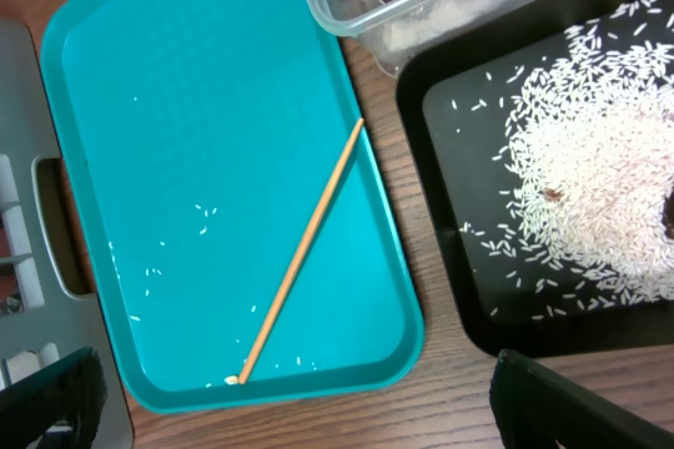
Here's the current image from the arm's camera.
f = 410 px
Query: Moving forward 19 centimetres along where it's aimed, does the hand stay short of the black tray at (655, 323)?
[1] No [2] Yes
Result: 1
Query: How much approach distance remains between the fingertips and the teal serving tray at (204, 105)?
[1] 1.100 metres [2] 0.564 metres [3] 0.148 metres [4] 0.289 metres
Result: 4
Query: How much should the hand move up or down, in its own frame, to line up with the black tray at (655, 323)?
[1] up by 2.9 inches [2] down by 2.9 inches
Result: 2
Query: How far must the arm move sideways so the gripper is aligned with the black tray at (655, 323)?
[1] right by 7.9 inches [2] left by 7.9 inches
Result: 1
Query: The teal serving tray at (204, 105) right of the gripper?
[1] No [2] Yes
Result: 1
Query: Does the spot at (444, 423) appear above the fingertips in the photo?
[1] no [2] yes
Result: 1
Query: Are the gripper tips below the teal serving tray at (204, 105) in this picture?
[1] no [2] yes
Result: 2
